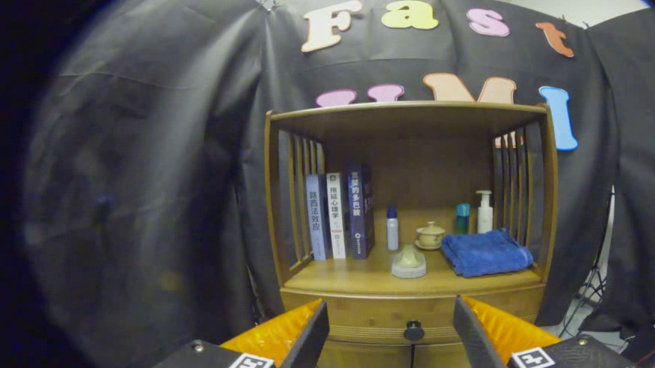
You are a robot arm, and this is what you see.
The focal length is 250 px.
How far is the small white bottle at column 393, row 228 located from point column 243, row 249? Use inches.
22.8 in
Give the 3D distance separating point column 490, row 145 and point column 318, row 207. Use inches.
22.5 in
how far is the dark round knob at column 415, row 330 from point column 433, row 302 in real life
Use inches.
2.8 in
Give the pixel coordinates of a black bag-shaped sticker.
not in view
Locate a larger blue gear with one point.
not found
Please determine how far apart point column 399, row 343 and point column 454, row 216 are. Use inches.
18.7 in
